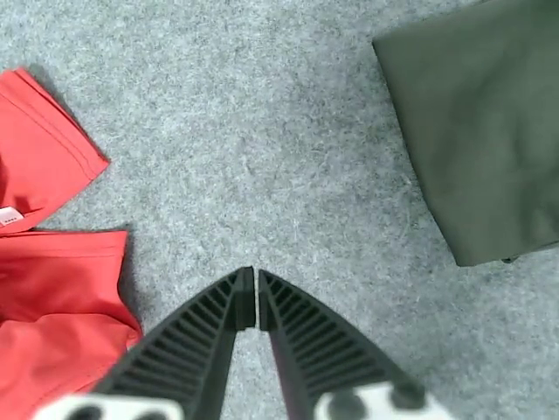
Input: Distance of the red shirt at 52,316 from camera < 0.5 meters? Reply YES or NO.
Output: YES
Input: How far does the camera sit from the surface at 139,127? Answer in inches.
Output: 11.1 inches
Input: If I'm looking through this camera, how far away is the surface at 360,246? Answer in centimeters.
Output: 26.5 centimeters
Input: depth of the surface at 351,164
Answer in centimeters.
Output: 26.5 centimeters
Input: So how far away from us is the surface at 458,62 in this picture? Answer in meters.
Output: 0.257 meters
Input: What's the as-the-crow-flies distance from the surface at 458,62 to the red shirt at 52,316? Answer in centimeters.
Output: 30.5 centimeters
